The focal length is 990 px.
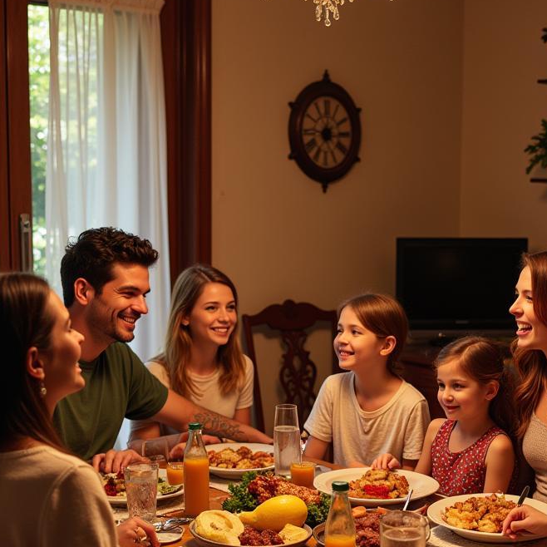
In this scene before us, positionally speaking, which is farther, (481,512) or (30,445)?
(481,512)

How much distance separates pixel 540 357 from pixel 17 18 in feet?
7.99

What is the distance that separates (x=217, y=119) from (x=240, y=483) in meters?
2.36

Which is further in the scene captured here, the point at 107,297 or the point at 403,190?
the point at 403,190

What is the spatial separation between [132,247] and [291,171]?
1.96 meters

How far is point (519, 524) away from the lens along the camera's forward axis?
6.24 feet

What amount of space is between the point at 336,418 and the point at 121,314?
751mm

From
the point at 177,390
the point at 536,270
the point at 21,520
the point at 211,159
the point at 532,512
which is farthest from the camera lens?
the point at 211,159

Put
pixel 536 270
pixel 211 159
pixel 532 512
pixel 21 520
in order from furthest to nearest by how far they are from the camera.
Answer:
1. pixel 211 159
2. pixel 536 270
3. pixel 532 512
4. pixel 21 520

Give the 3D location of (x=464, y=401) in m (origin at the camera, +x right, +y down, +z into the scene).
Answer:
(0.47, 0.32, 2.43)

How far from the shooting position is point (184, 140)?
434 cm

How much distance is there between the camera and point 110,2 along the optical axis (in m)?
4.01

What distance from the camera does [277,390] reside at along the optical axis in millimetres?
4600

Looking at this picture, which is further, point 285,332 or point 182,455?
point 285,332

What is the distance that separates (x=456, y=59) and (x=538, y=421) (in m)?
3.29

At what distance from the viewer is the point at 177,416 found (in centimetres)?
297

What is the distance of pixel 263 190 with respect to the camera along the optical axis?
179 inches

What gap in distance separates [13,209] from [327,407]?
157 cm

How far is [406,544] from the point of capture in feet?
5.19

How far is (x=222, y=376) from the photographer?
3321mm

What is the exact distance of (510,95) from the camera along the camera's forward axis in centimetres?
501

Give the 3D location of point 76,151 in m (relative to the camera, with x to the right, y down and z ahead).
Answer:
(-0.77, -0.48, 3.98)

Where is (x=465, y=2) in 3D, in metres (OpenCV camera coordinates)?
(1.00, -1.42, 5.23)
